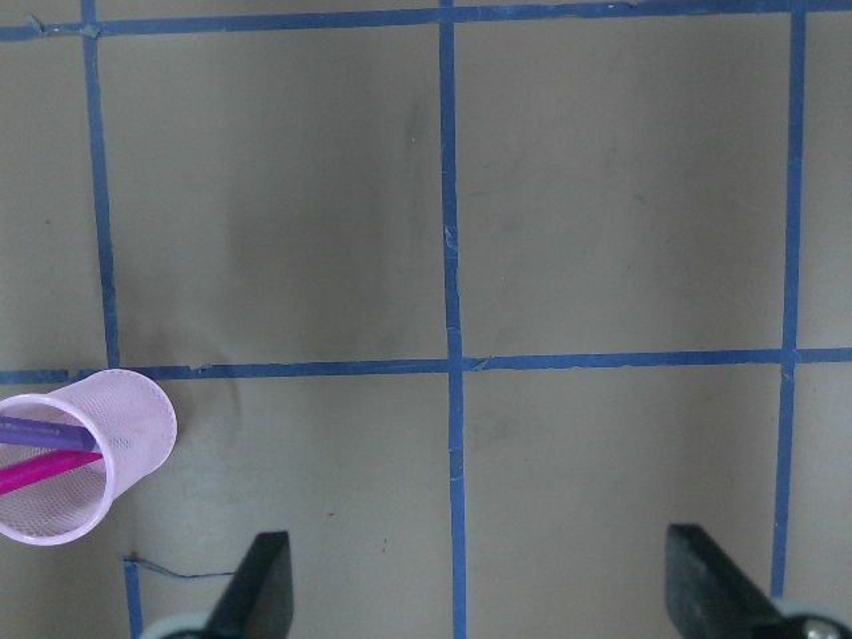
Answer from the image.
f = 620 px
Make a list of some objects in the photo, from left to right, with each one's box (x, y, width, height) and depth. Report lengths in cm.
- pink mesh pen holder: [0, 369, 177, 177]; 39.7 cm
- purple marker: [0, 415, 96, 36]; 36.2 cm
- pink marker: [0, 450, 103, 45]; 37.9 cm

